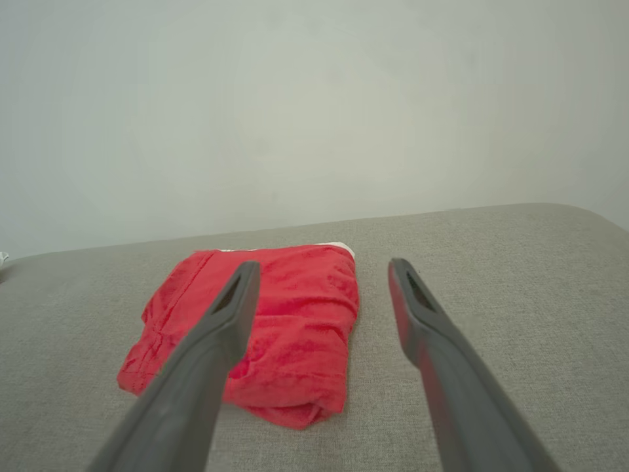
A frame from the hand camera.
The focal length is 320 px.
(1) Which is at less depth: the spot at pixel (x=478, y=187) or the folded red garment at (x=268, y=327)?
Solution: the folded red garment at (x=268, y=327)
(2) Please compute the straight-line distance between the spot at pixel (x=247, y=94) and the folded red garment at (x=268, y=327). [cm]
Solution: around 50.9 cm
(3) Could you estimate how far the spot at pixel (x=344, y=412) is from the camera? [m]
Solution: around 0.202 m
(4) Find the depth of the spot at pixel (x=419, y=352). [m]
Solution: around 0.081 m
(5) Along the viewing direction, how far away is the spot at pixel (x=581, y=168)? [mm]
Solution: around 577 mm
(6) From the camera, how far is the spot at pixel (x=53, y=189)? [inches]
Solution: around 29.4 in
